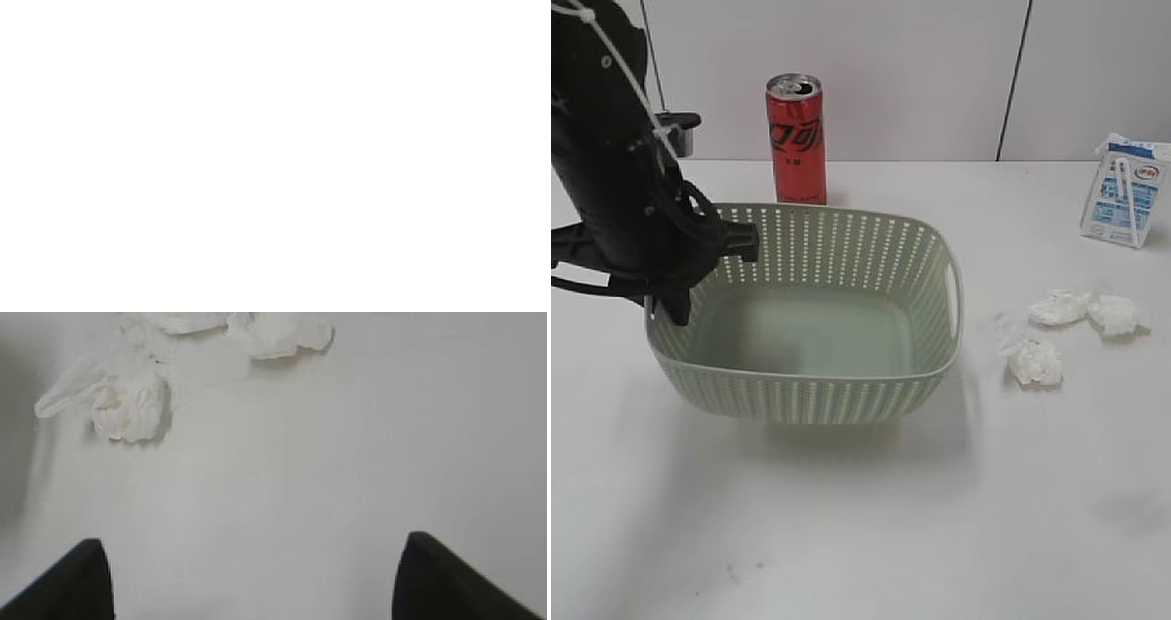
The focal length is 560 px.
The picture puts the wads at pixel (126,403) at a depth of 33.8 cm.
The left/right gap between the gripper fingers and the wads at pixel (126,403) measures 7.3 cm to the left.
